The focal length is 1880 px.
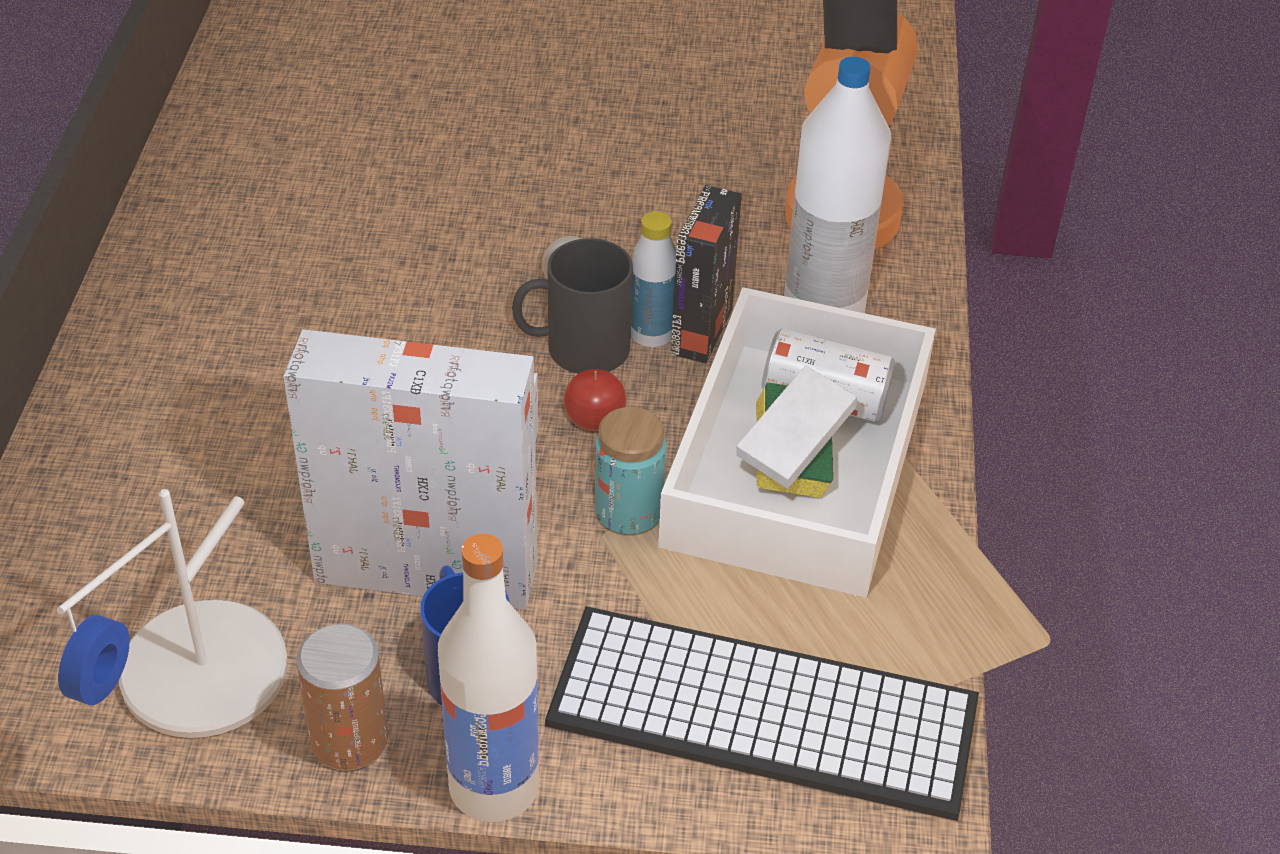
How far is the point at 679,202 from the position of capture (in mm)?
2137

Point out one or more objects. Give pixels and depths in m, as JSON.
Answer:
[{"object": "keyboard", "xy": [767, 712], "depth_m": 1.623}]

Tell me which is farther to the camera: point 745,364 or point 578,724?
point 745,364

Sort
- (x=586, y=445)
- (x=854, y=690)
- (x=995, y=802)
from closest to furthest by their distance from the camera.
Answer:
(x=854, y=690) < (x=586, y=445) < (x=995, y=802)

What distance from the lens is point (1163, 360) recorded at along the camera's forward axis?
10.833 ft

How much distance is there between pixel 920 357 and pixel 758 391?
0.171 meters

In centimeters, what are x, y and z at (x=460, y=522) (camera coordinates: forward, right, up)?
(164.3, -15.7, -8.3)

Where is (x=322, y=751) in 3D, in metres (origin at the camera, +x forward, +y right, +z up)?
(1.575, -0.266, -0.271)

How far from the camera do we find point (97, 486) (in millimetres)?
1809

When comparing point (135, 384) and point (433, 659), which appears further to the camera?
point (135, 384)

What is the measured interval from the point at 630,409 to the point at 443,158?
575 millimetres

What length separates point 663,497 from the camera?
5.653 feet

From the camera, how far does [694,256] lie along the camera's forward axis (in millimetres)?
1856

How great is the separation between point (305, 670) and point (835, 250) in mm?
713

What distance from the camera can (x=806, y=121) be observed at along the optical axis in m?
1.850

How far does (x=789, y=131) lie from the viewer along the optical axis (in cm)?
223.7

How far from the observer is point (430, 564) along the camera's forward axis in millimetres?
1690

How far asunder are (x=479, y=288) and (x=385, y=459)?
1.520 feet
